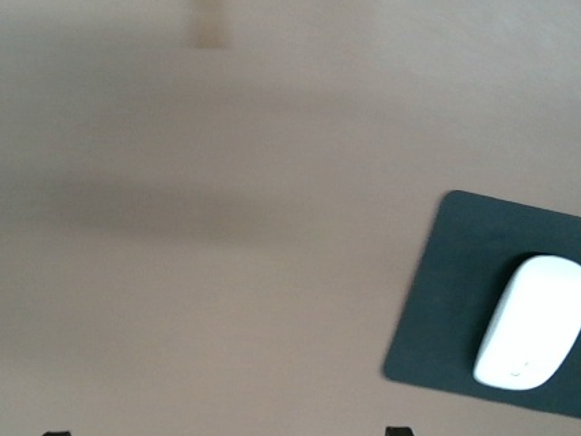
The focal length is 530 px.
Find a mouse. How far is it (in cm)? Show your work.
Location: (542, 309)
Edges: (503, 388), (568, 259)
Span in the image = sqrt((568 - 503)^2 + (388 - 259)^2) = 144 px
True span ≈ 10.8 cm
Distance = focal length * true span / span in the image = 530 * 10.8 / 144 = 39.8 cm
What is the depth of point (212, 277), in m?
0.392
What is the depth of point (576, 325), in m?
0.367
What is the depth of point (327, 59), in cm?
33.0
